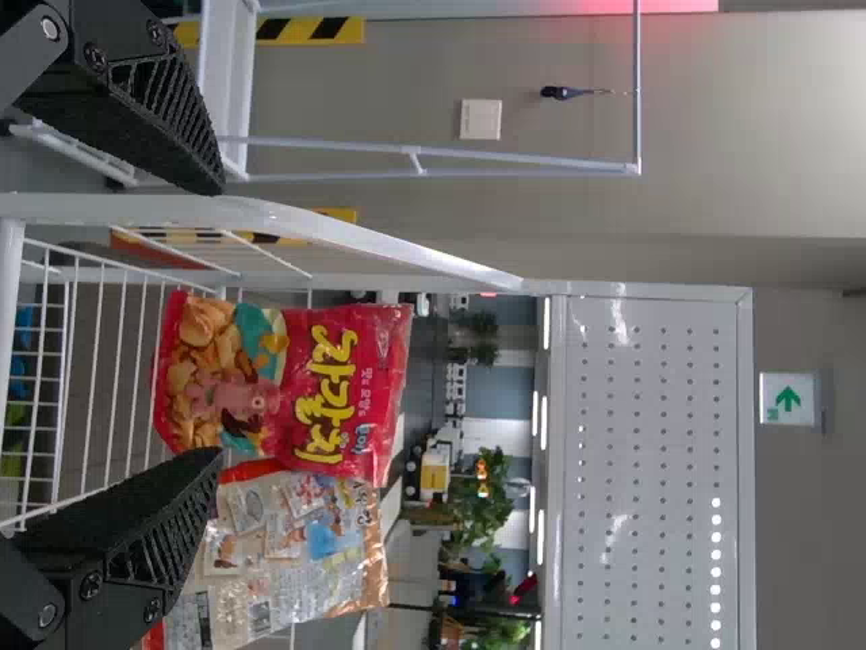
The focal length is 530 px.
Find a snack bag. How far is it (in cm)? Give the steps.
Location: (299, 386)
Opposite edges: (158, 367), (400, 397)
Apparent span = √((400 - 158)² + (397 - 367)²) = 244 px
Physical span ≈ 21.3 cm
Distance = focal length · physical span / apparent span = 530 · 21.3 / 244 = 46.3 cm
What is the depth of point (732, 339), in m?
0.51
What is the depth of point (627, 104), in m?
1.54
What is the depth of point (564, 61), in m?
1.57
